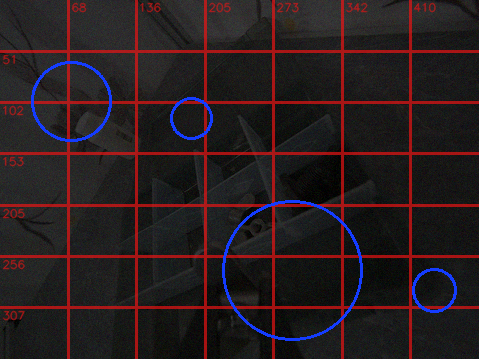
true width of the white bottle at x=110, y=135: 4.9cm
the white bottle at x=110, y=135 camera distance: 41.5cm
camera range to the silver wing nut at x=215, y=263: 8.3cm
